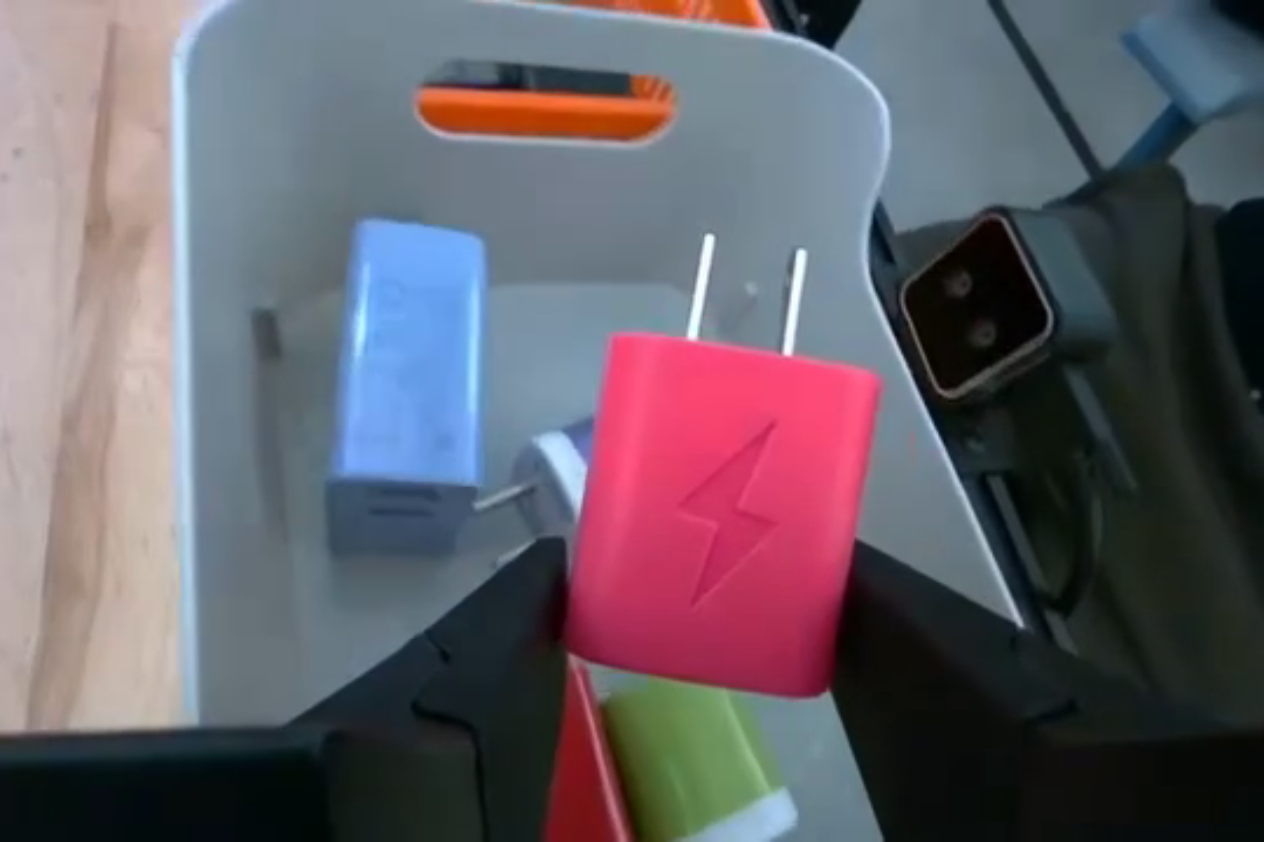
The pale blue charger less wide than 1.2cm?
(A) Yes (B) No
B
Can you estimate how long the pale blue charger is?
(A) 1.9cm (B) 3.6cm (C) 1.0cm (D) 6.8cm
D
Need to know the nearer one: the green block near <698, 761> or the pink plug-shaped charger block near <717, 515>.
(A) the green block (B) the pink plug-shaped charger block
B
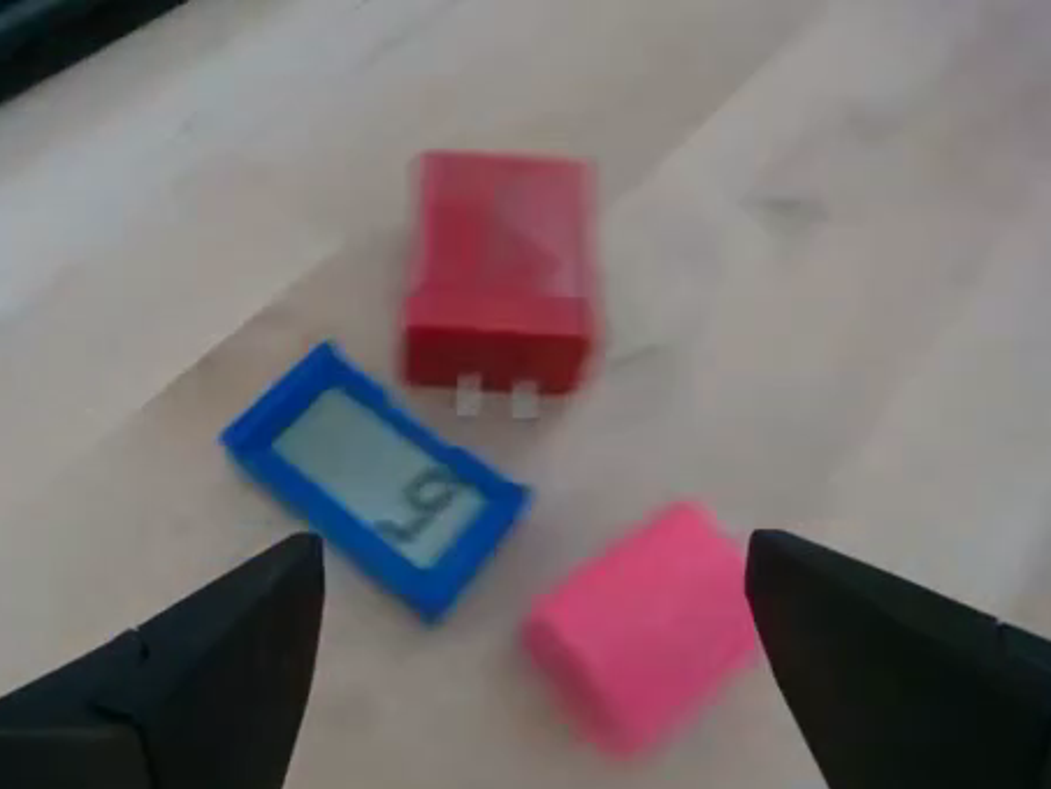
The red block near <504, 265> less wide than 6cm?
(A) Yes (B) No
A
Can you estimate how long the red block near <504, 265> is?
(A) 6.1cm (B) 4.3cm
A
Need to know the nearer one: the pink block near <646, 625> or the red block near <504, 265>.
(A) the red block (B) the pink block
B
